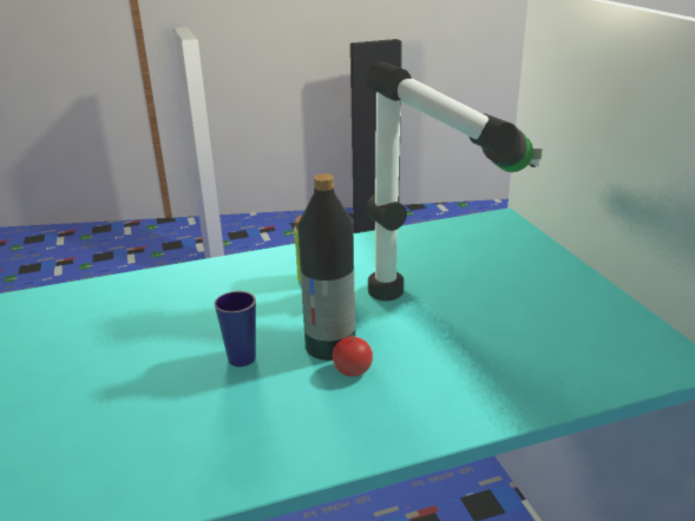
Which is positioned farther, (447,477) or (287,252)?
(447,477)

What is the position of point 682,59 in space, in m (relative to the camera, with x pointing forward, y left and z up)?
(1.084, -0.534, 0.321)

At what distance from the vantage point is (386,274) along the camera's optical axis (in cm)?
128.9

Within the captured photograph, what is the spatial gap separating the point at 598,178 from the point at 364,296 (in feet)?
1.688

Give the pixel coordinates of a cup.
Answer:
(237, 325)

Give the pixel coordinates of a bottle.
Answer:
[326, 270]

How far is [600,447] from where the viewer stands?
1483 millimetres

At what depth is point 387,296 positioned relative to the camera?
51.00 inches

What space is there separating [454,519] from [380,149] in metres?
1.104

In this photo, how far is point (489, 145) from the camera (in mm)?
1096

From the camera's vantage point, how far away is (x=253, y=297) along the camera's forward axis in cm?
111.2

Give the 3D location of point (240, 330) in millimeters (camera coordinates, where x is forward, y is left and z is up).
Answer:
(1092, 172, -112)

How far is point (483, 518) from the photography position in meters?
1.806

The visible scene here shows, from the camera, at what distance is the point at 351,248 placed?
1070mm

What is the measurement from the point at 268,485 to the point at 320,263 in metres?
0.336

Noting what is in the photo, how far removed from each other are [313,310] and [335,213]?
0.170 m

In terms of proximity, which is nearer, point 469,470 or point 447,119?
point 447,119

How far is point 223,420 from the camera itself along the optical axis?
1.020 meters

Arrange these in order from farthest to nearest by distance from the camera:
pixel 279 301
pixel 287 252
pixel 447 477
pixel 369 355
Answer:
pixel 447 477
pixel 287 252
pixel 279 301
pixel 369 355
